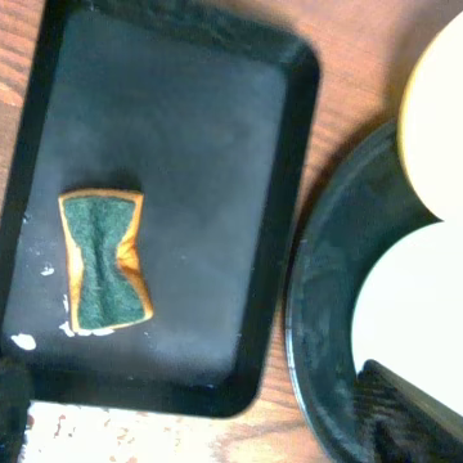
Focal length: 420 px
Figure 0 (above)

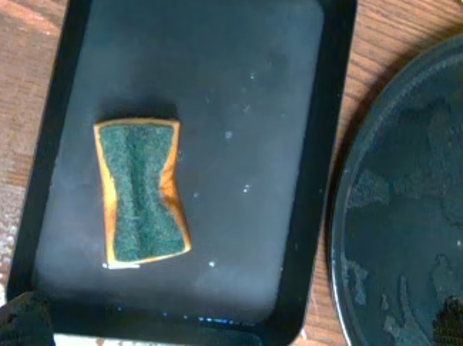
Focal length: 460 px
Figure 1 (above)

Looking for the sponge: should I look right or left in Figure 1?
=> Left
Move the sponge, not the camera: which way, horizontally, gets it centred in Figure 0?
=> Right
